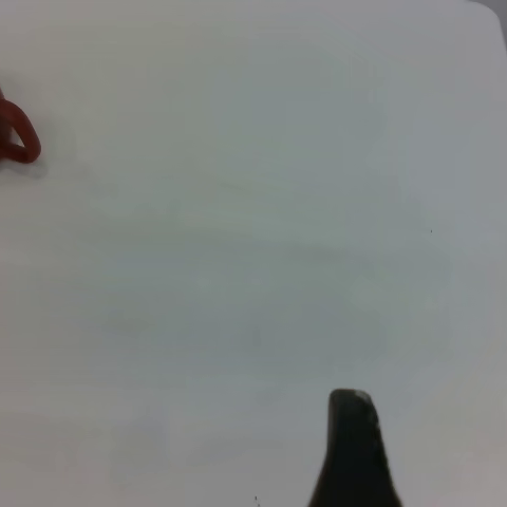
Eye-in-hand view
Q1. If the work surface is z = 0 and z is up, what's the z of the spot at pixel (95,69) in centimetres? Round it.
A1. About 0 centimeters

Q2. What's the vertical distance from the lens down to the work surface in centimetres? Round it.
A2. About 47 centimeters

